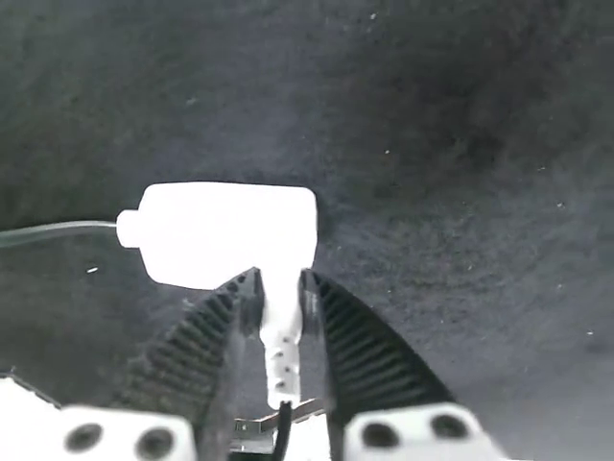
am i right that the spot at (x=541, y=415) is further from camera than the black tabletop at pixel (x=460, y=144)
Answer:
yes
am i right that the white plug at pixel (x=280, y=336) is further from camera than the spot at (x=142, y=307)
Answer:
no
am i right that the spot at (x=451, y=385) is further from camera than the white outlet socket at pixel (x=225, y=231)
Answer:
yes
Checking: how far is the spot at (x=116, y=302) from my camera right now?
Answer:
6.7in
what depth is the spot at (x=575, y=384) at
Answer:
9.2in
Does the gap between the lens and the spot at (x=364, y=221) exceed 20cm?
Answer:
no
